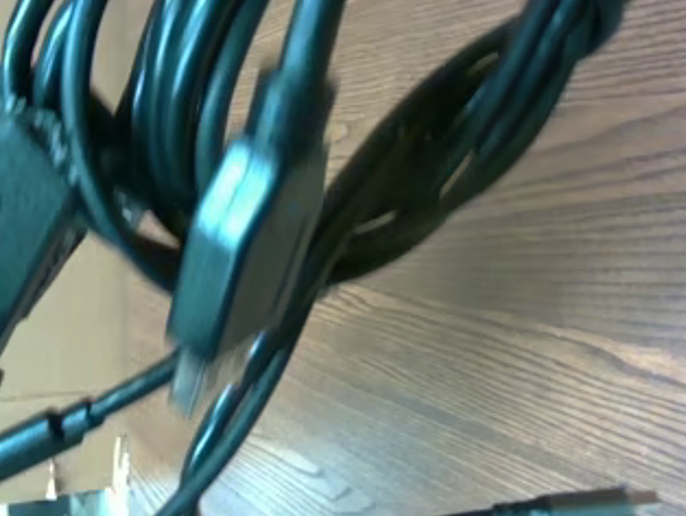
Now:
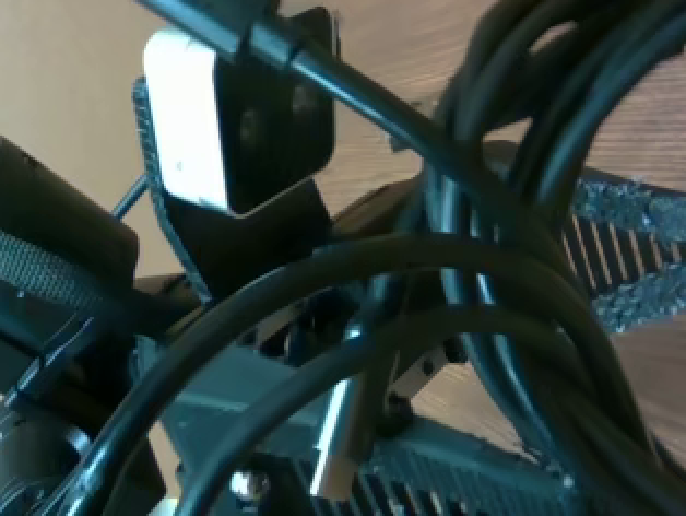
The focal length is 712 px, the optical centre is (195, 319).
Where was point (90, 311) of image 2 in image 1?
moved
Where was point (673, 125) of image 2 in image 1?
hidden
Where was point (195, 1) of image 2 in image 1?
moved
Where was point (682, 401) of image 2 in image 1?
[530, 308]
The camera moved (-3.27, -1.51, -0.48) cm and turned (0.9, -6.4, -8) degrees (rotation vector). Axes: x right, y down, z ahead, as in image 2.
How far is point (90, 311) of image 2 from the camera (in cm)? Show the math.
In image 1: it moved, so can't triangulate
Depth by eye ≈ 22.3 cm
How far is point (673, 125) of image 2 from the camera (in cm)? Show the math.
In image 1: hidden, so can't triangulate
Depth by eye ≈ 40.2 cm
